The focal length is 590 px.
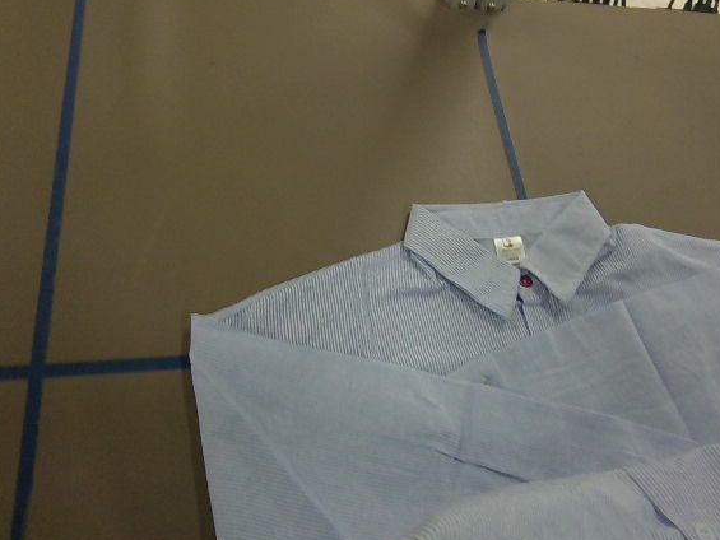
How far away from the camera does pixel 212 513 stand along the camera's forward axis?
0.394m

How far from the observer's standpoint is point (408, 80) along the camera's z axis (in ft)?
1.929

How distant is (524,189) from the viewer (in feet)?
1.813

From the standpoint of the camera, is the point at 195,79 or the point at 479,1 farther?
the point at 479,1

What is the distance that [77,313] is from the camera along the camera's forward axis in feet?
1.438

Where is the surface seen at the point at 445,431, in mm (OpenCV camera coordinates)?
(63, 119, 435)

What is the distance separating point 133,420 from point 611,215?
44.7cm

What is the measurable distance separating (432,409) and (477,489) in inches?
2.52

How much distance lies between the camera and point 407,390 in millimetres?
445

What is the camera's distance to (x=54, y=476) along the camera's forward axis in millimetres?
390

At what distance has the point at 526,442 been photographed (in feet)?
1.443

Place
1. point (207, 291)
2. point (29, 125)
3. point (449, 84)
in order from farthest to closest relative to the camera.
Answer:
point (449, 84), point (29, 125), point (207, 291)

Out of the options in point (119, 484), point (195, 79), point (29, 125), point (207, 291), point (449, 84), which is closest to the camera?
point (119, 484)

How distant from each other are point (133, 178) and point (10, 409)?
0.197m

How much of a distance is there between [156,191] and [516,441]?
0.347 meters

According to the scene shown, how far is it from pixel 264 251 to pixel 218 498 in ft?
0.621

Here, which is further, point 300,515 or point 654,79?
point 654,79

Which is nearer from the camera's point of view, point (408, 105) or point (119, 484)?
point (119, 484)

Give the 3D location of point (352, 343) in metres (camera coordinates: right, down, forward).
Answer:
(-0.006, 0.057, 0.458)

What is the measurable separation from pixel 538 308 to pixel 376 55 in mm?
300

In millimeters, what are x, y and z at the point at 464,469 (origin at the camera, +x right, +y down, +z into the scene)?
(76, 144, 426)

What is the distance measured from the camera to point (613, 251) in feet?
1.758

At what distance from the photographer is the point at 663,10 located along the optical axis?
70.3cm
